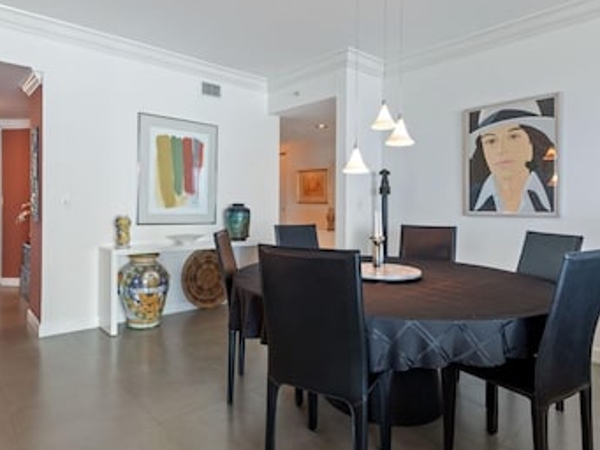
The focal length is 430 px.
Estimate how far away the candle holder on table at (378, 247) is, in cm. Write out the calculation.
Edge pixels: (377, 229), (377, 270)
Actual size ≈ 24.5 cm
Apparent size = 270 − 229 = 41 px
Distance = focal length × actual size / apparent size = 430 × 24.5 / 41 = 257.0 cm
